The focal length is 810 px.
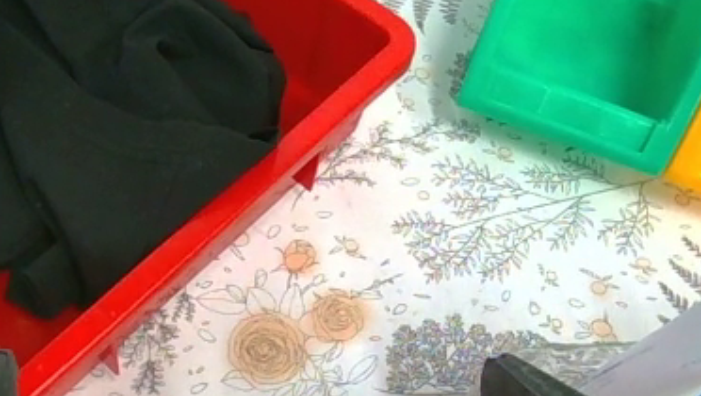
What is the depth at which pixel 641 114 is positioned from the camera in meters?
0.52

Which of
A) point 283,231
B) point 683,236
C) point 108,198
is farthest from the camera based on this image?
point 683,236

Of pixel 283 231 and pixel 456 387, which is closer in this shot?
pixel 456 387

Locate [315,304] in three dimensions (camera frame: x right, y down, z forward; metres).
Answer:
(-0.019, 0.055, 0.417)

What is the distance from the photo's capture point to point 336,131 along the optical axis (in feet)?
1.27

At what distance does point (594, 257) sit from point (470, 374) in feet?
0.35

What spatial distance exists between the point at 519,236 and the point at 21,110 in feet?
0.89

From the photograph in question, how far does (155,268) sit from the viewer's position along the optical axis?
326 mm

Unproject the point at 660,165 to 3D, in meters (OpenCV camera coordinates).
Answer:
(0.168, -0.017, 0.466)

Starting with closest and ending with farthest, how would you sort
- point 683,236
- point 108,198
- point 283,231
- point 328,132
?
point 108,198, point 328,132, point 283,231, point 683,236

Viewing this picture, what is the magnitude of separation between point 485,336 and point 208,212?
6.57 inches

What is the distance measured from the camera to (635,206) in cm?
49.0

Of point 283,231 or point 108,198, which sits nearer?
point 108,198

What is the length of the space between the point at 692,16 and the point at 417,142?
6.97 inches

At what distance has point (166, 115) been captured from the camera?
37.7 cm

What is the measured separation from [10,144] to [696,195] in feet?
1.27

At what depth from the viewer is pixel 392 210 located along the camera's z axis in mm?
458

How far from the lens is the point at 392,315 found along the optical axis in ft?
1.38

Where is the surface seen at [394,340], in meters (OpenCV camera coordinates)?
(0.022, 0.073, 0.414)

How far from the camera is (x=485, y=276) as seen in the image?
445 millimetres

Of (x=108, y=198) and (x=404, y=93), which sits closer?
(x=108, y=198)

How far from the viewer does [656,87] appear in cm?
50.7

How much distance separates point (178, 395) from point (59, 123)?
14.1 cm
